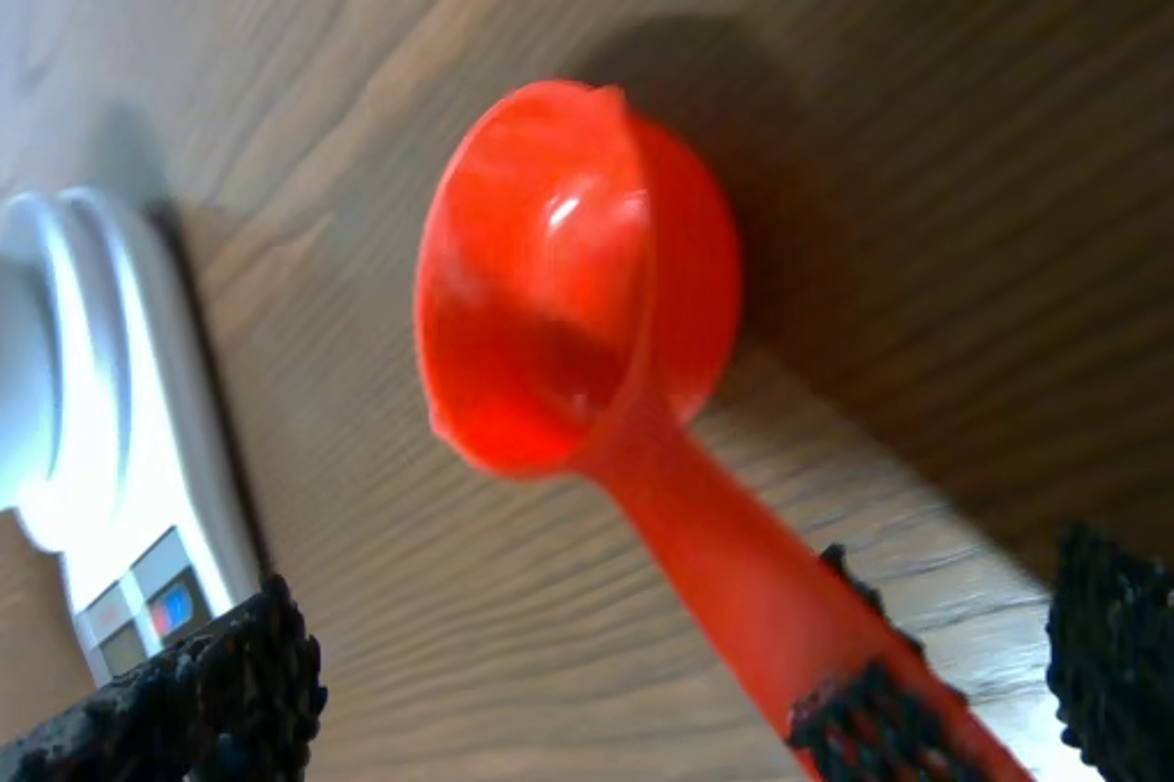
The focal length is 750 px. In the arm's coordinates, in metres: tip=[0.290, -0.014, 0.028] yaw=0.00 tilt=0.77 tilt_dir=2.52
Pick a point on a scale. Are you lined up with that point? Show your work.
Scale: at (132, 508)
Spot straight below the gripper: (806, 567)
Gap right in the image ≈ -0.262 m
Gap up in the image ≈ -0.022 m (measured parallel to the ground, though from here the point appears above the landing spot)
Image right, in the arm's axes = (cos(yaw), sin(yaw)) = (cos(0.00), sin(0.00)) = (1.000, 0.000)
Image up, in the arm's axes = (-sin(yaw), cos(yaw)) = (0.000, 1.000)
Move = gap right × image right + gap up × image up = -0.262 × (1.000, 0.000) + (-0.022) × (0.000, 1.000) = (-0.262, -0.022) m
Goal = tip + move = (0.290, -0.014) + (-0.262, -0.022) = (0.028, -0.036) m
Distance to move = √((-0.262)² + (-0.022)²) = 0.263 m
Lined up (within 0.02 m)? 0.263 ≥ 0.02, so no
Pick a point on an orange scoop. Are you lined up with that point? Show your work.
Orange scoop: at (577, 271)
Spot straight below the gripper: (806, 567)
Gap right in the image ≈ -0.038 m
Gap up in the image ≈ 0.051 m
Image right, in the arm's axes = (cos(yaw), sin(yaw)) = (cos(0.00), sin(0.00)) = (1.000, 0.000)
Image up, in the arm's axes = (-sin(yaw), cos(yaw)) = (0.000, 1.000)
Move = gap right × image right + gap up × image up = -0.038 × (1.000, 0.000) + 0.051 × (0.000, 1.000) = (-0.038, 0.051) m
Goal = tip + move = (0.290, -0.014) + (-0.038, 0.051) = (0.252, 0.037) m
Distance to move = √((-0.038)² + 0.051²) = 0.064 m
Lined up (within 0.02 m)? 0.064 ≥ 0.02, so no
